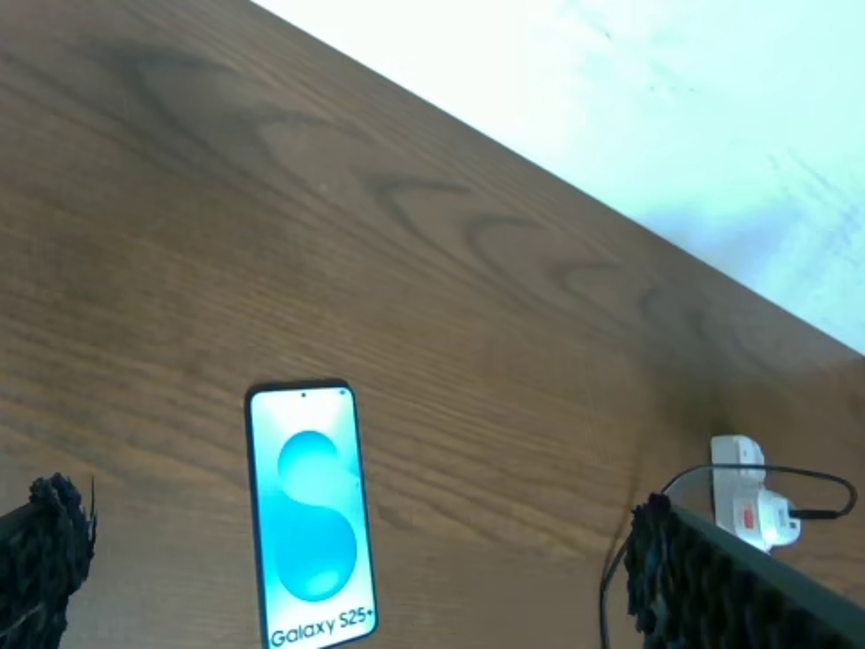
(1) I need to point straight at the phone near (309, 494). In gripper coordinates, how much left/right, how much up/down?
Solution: left by 3.1 centimetres, then down by 18.3 centimetres
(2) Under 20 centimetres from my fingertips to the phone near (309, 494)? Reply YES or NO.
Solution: NO
